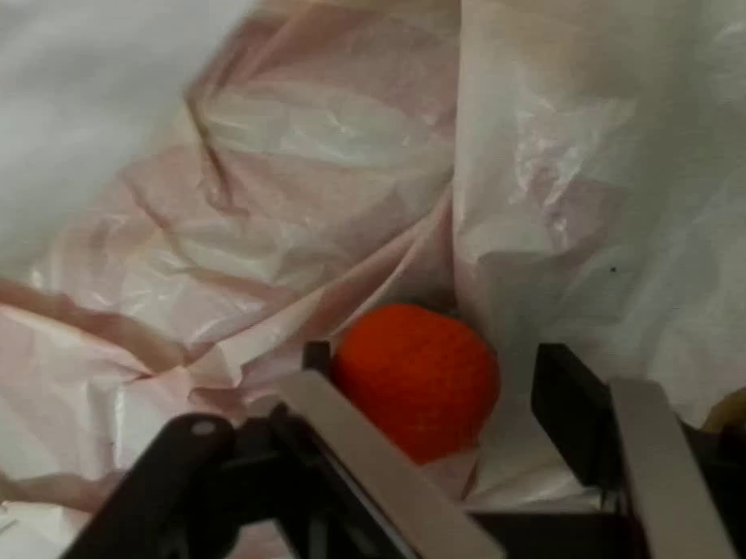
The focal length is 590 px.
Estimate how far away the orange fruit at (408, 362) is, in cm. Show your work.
Actual span ≈ 4.1 cm
Endpoints: (361, 318), (480, 430)
Apparent span = √((480 − 361)² + (430 − 318)²) = 163 px
Distance from the camera = focal length × actual span ÷ apparent span = 590 × 4.1 ÷ 163 = 14.8 cm
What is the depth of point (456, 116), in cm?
16.5
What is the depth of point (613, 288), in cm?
16.1
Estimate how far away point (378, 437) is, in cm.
10.5
